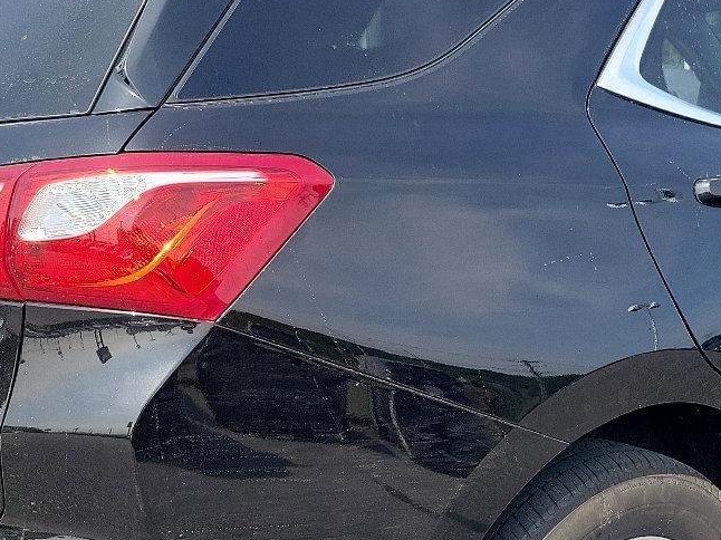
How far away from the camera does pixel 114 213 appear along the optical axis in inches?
77.1

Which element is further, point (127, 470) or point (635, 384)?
point (635, 384)

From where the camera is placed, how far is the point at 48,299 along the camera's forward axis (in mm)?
1955

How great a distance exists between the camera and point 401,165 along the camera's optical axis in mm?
2125

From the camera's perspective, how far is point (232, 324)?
6.34ft

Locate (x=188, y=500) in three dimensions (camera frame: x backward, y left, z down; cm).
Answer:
(-192, 23, 31)

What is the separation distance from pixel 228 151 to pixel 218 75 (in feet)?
0.43

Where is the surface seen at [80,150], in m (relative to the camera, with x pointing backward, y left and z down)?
(-2.01, 0.37, -0.16)

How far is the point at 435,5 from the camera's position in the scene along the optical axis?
2325 millimetres

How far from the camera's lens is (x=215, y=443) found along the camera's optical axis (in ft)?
6.30

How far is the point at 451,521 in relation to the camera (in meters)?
2.10

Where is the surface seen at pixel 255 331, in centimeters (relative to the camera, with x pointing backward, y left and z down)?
(-194, 14, 8)

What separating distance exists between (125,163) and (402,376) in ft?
1.56

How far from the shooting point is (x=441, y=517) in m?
2.08

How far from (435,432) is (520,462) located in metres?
0.18

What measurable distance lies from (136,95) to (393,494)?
664 mm

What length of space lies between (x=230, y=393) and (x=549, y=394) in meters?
0.52

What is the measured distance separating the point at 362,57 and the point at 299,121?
0.60ft

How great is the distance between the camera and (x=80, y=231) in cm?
196
